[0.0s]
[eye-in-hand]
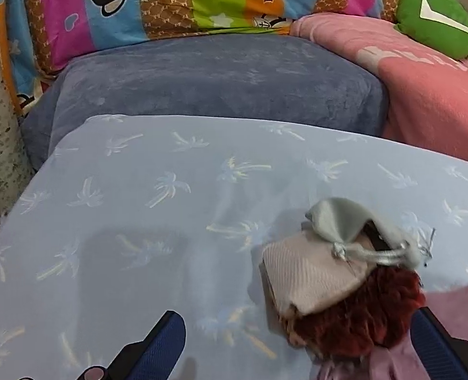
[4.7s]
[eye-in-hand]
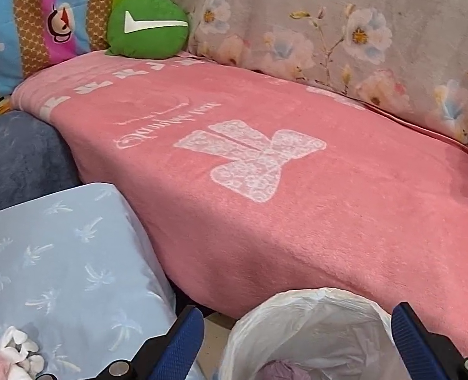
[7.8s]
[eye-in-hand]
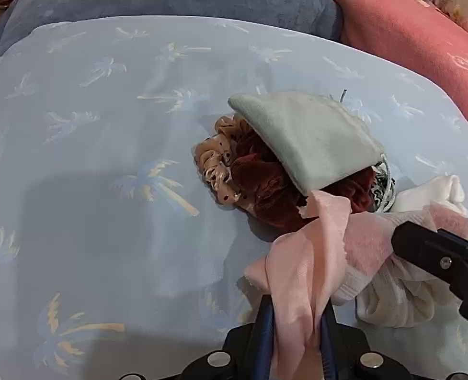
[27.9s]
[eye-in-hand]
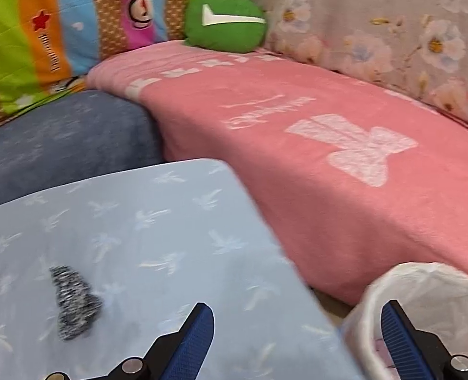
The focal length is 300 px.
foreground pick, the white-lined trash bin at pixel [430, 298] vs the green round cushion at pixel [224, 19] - The white-lined trash bin
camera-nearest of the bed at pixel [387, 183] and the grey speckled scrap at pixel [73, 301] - The grey speckled scrap
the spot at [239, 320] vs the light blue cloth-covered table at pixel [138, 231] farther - The light blue cloth-covered table at pixel [138, 231]
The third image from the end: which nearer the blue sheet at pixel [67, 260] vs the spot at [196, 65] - The blue sheet at pixel [67, 260]
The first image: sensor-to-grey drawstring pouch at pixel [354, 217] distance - 17.6 cm
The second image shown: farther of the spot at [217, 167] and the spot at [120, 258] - The spot at [217, 167]
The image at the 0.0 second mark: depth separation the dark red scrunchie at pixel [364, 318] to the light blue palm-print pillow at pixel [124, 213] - 12.0 cm
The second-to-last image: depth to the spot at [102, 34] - 29.8 cm
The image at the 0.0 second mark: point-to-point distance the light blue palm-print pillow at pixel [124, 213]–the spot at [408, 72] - 63.1 cm
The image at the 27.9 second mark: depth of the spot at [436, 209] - 39.8 cm
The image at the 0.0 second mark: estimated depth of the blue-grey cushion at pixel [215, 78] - 51.6 cm
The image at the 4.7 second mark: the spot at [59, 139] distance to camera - 69.0 cm
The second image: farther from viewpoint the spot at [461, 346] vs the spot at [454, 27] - The spot at [454, 27]
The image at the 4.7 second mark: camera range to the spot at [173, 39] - 109.7 cm
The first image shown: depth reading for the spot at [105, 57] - 61.9 cm
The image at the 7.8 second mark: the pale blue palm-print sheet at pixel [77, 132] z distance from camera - 19.8 cm
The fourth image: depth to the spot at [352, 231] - 43.7 cm
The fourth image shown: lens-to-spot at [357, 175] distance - 44.9 cm
